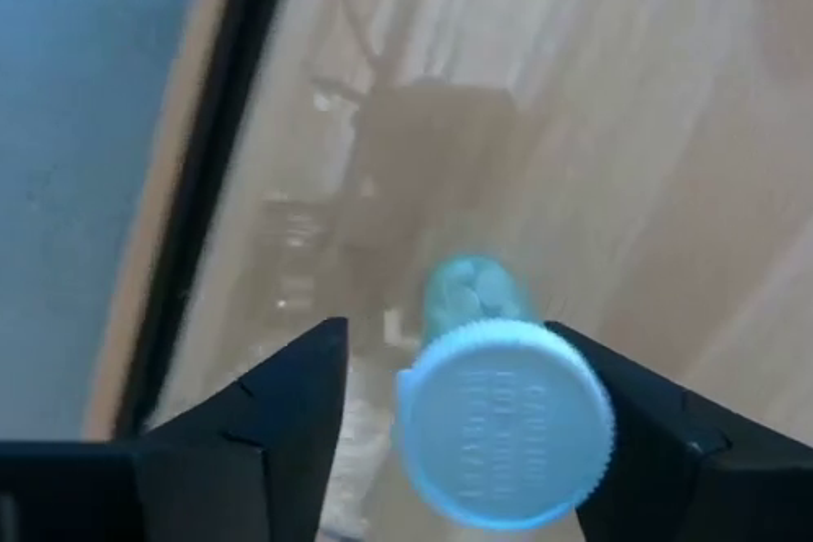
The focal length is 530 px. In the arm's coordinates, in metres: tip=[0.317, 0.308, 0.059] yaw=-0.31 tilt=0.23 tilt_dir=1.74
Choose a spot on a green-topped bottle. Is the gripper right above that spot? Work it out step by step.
Green-topped bottle: at (503, 420)
Where the gripper would land: (445, 345)
Gap right in the image ≈ 0.008 m
Gap up in the image ≈ 0.006 m, after correcting for the viewing angle (in raw pixels, the point is below the landing spot)
Image right, in the arm's axes = (cos(yaw), sin(yaw)) = (cos(-0.31), sin(-0.31)) = (0.952, -0.305)
Image up, in the arm's axes = (-sin(yaw), cos(yaw)) = (0.305, 0.952)
Move = gap right × image right + gap up × image up = 0.008 × (0.952, -0.305) + 0.006 × (0.305, 0.952) = (0.009, 0.003) m
Goal = tip + move = (0.317, 0.308) + (0.009, 0.003) = (0.326, 0.311) m
Distance to move = √(0.009² + 0.003²) = 0.009 m
Lined up (within 0.02 m)? 0.009 < 0.02, so yes
